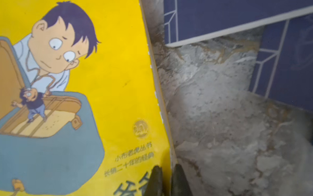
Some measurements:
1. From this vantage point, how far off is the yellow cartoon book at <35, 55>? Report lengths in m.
Looks like 0.120 m.
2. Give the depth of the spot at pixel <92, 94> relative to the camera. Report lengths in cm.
Approximately 11.2 cm.
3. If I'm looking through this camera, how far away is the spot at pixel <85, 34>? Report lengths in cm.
The spot at pixel <85, 34> sits about 11.5 cm away.
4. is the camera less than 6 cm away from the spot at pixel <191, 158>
no
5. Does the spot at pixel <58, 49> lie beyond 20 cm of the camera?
no
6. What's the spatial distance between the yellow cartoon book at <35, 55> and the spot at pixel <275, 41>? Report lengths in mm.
I get 141 mm.
